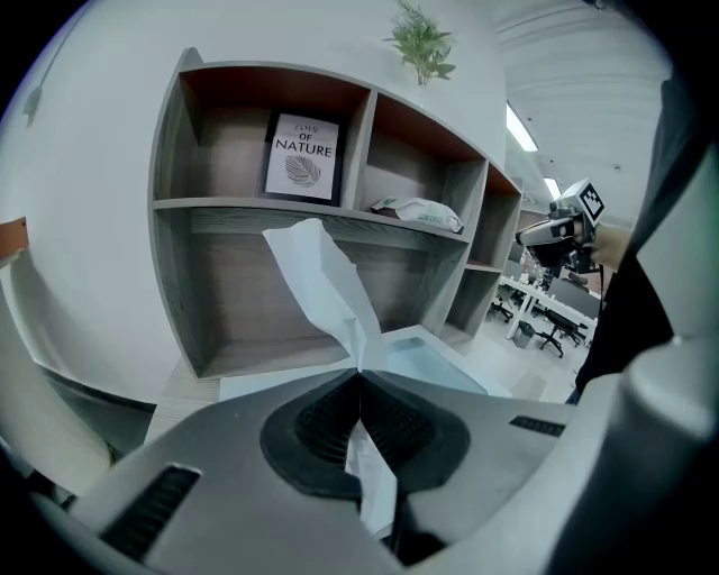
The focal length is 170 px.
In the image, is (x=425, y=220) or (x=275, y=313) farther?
(x=275, y=313)

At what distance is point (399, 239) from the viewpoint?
1.418 feet

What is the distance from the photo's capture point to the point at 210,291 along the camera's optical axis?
31.8 centimetres

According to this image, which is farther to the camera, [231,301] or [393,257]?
[393,257]

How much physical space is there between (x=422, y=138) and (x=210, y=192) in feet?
1.527

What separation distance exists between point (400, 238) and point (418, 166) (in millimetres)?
202

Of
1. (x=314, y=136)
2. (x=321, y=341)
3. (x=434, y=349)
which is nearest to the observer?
(x=314, y=136)

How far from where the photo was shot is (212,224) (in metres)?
0.264

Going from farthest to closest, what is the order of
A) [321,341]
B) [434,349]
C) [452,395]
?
1. [321,341]
2. [434,349]
3. [452,395]

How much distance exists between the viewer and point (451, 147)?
11.80 inches

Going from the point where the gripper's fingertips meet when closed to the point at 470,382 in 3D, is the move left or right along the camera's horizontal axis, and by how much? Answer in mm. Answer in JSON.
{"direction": "right", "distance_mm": 248}

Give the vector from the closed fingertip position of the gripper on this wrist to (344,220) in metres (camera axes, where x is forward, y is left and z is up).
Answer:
(0.246, 0.039, 0.201)

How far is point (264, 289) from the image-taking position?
0.369m

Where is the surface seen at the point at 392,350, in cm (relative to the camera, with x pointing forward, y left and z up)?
(44.8, -9.5, -17.5)

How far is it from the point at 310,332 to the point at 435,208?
443 millimetres

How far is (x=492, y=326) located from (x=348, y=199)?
3192 millimetres

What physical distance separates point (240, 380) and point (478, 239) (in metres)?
0.859

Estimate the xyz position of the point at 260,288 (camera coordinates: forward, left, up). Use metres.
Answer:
(0.365, 0.230, 0.000)

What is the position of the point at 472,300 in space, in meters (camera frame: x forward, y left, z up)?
(0.608, -0.458, -0.050)

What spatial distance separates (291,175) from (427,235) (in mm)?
377

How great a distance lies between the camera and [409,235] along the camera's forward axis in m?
0.436

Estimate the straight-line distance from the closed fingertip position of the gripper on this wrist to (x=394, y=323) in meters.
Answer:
0.481

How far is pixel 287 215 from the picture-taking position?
12.29 inches

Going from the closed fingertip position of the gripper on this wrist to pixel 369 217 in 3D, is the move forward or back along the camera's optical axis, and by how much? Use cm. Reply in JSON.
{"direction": "forward", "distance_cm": 14.9}

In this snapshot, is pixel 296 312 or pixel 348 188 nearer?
pixel 348 188

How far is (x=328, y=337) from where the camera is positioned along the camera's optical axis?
0.489 m

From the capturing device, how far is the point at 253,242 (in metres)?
0.321
